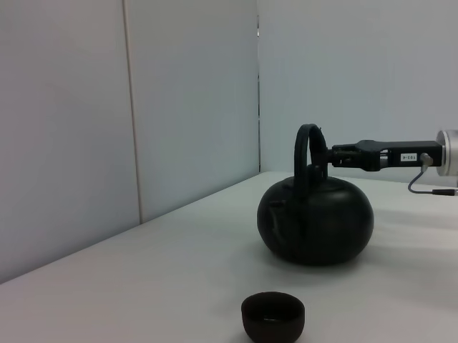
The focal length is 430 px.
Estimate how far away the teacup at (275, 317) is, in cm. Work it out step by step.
Actual size ≈ 4.9 cm
Endpoints: (242, 317), (304, 317)
Size in the image = 304 - 242 = 62 px
Depth = focal length · actual size / size in the image = 430 · 4.9 / 62 = 34.0 cm
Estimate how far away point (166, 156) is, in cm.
70.3
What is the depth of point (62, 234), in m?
0.548
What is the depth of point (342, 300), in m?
0.417
